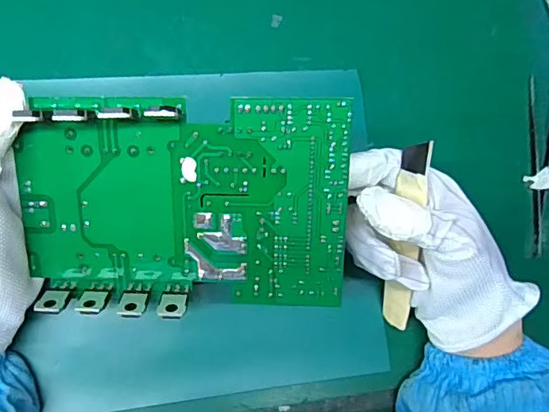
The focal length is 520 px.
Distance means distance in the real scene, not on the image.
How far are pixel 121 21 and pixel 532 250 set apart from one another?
0.339 meters

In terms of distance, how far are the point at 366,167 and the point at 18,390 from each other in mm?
238

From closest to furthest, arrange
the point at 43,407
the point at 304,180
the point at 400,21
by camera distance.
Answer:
the point at 304,180 → the point at 43,407 → the point at 400,21

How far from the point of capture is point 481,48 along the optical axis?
1.329ft

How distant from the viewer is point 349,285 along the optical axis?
36.6 centimetres

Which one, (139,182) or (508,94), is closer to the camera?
(139,182)

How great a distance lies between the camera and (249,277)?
294 mm

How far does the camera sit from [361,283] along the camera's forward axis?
1.202 ft

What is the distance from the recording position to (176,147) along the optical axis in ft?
0.892

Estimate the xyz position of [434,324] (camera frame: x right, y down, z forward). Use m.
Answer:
(0.104, 0.077, 0.345)

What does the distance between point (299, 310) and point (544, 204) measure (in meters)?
0.196

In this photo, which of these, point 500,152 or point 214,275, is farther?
point 500,152

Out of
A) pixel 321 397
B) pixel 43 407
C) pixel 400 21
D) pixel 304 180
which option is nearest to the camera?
pixel 304 180

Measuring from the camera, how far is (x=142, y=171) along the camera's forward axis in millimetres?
277

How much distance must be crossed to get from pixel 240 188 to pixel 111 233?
7.8 cm

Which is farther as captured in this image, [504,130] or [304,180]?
[504,130]

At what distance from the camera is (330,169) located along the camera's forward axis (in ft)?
0.898

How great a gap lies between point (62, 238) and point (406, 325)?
0.232m

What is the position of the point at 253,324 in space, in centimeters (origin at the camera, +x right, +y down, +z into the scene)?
(-1.4, 8.2, 35.8)

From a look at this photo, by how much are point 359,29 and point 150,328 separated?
0.260 metres

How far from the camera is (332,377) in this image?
35.5 centimetres

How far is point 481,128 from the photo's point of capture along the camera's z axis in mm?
396

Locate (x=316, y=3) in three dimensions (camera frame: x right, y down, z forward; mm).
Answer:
(30, -148, 383)
